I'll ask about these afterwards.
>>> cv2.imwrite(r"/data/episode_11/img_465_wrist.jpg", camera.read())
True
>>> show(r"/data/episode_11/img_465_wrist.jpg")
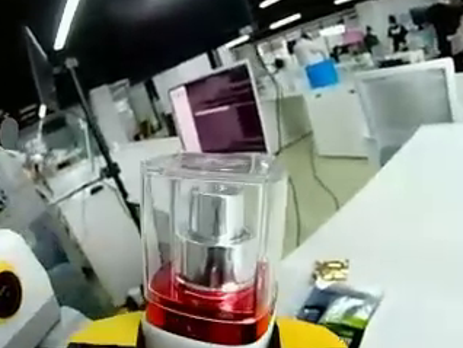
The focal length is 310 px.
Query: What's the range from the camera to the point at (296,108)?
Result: 4.08 meters
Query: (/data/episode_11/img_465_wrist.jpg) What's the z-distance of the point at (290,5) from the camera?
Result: 5.12 meters
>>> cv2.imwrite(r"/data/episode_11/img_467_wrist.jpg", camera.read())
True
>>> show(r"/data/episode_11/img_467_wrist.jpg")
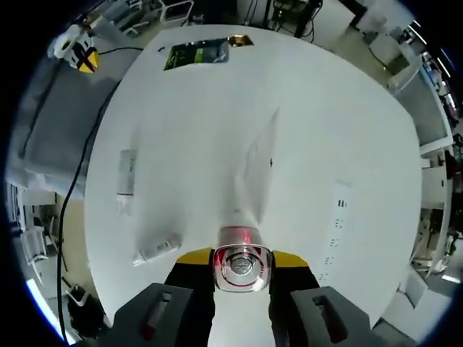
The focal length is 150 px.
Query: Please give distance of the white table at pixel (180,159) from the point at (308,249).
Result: 0.29 meters
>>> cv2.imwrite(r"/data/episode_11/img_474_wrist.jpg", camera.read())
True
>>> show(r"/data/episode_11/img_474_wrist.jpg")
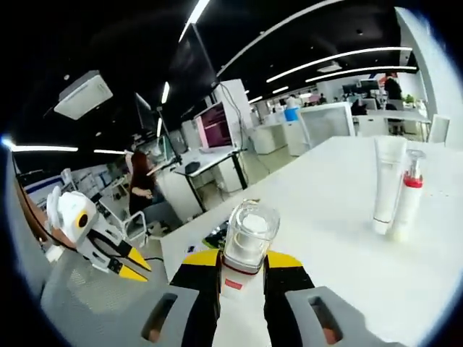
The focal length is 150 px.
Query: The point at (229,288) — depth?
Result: 0.12 meters
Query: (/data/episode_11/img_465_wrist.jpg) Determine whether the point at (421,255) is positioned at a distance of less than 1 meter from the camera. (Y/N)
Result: Y
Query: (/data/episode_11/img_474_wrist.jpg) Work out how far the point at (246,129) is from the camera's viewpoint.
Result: 3.96 meters
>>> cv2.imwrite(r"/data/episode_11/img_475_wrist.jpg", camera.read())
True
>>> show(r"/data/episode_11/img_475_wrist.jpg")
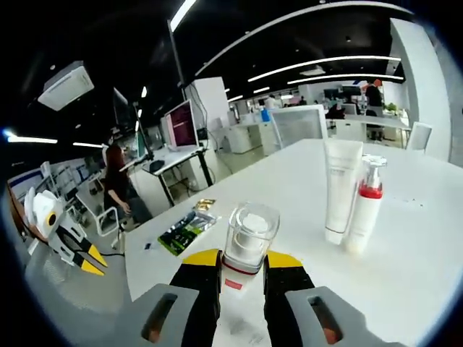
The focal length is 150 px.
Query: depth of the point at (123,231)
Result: 1.26 meters
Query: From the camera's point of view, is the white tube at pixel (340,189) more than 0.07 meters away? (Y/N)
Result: Y
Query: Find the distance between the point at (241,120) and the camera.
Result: 3.49 meters
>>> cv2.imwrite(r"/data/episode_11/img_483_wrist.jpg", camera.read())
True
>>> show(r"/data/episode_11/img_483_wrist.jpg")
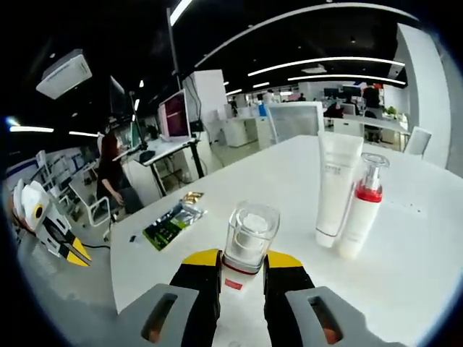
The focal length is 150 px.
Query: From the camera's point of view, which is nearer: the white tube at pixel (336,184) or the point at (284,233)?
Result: the white tube at pixel (336,184)
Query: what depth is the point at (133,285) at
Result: 0.18 meters
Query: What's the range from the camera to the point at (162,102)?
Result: 0.72 meters
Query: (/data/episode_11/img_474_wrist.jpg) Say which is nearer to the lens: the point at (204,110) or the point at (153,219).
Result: the point at (204,110)
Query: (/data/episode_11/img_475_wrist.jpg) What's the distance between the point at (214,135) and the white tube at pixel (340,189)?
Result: 4.51 meters
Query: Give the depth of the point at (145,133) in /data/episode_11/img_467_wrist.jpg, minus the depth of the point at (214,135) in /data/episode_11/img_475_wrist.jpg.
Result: -4.13 meters
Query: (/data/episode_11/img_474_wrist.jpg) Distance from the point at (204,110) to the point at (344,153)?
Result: 0.74 meters
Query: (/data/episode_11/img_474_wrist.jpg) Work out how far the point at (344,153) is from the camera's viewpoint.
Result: 0.58 meters
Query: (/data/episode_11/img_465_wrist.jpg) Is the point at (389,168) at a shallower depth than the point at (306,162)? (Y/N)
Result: Y
